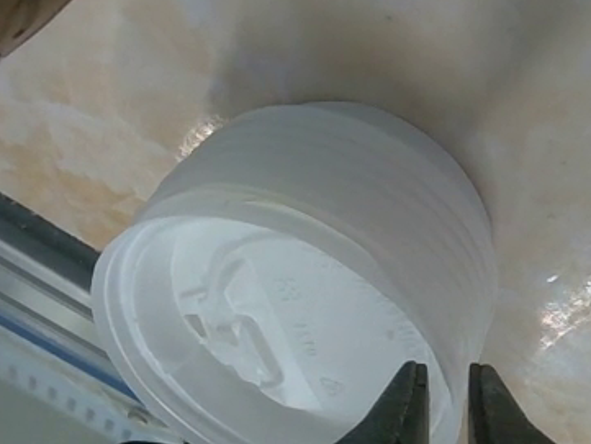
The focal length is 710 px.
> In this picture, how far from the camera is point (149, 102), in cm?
Estimated at 21.6 cm.
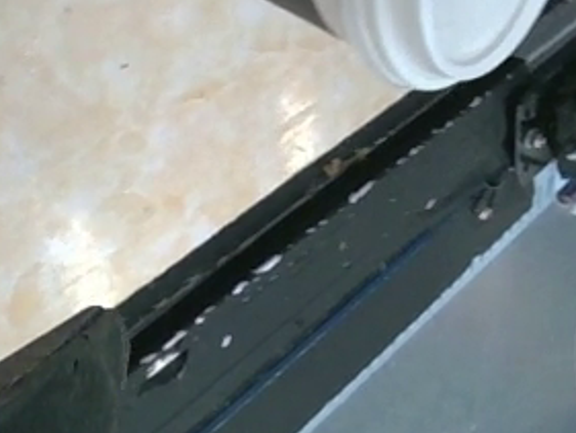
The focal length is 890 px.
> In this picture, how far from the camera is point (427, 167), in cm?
Estimated at 47.1 cm.
